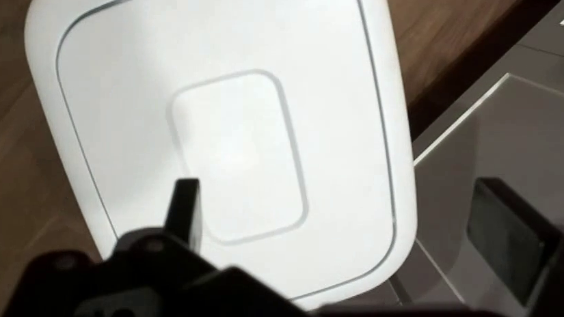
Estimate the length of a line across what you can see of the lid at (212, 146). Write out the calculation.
True size ≈ 26.5 cm
Edge pixels: (94, 183), (376, 97)
Size in pixels = sqrt((376 - 94)^2 + (183 - 97)^2) = 295 px
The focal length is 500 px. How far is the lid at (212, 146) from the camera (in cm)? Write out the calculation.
Distance from the camera = focal length * true size / size in pixels = 500 * 26.5 / 295 = 44.9 cm
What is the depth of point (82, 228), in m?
1.106
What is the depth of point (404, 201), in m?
0.490
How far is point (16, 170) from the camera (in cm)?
104.5
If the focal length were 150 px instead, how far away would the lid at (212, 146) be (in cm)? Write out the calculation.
Distance from the camera = focal length * true size / size in pixels = 150 * 26.5 / 295 = 13.5 cm
